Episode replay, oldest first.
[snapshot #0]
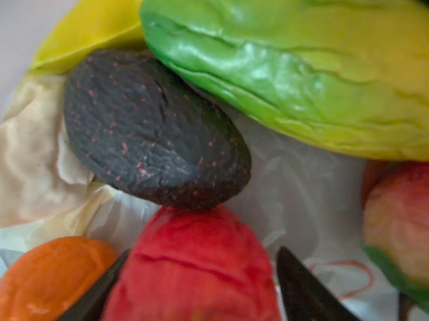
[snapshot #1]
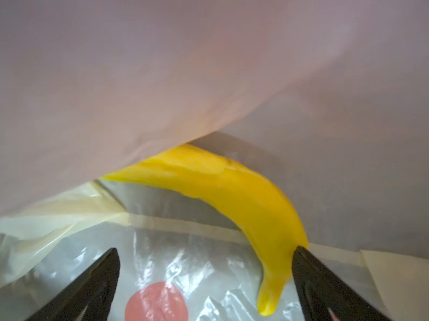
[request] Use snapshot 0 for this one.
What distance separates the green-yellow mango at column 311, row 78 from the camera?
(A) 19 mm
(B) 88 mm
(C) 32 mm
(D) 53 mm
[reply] D
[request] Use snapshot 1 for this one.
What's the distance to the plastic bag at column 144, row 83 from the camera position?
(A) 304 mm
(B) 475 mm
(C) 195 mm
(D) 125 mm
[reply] D
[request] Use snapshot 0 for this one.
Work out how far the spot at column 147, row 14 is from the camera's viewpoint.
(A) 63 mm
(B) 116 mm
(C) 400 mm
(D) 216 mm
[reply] A
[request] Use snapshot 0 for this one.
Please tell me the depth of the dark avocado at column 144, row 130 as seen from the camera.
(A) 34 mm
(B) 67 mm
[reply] B
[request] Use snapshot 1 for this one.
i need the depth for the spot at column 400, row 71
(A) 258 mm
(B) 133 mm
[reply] B
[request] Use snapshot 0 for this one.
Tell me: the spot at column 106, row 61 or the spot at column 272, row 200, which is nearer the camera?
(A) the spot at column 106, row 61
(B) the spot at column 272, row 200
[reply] A
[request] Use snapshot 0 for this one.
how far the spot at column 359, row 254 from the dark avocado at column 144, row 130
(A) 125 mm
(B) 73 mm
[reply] A
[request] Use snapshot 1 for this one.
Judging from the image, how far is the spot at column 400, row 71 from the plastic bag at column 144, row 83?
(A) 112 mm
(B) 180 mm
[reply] B
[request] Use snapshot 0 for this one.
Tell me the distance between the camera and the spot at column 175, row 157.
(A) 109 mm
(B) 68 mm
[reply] B
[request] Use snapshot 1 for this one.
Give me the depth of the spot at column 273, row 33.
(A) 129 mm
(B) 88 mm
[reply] A
